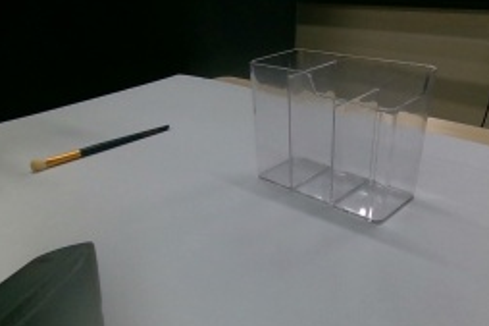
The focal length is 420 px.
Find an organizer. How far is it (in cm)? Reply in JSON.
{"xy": [341, 103], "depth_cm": 27.8}
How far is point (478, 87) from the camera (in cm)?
141.3
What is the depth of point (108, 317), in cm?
23.8
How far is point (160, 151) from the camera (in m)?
0.441
